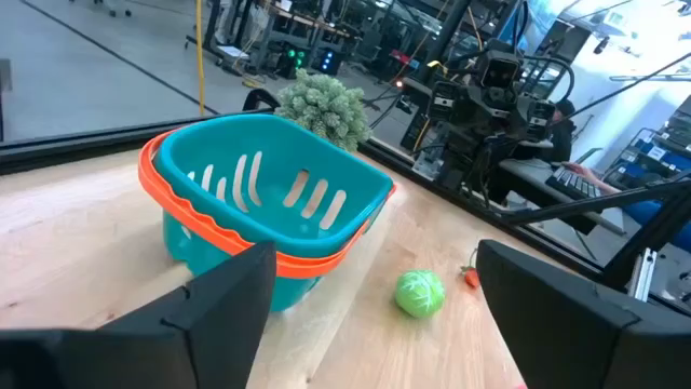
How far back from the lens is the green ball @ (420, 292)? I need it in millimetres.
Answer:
340 millimetres.
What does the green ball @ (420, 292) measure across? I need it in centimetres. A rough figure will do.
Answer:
5 centimetres.
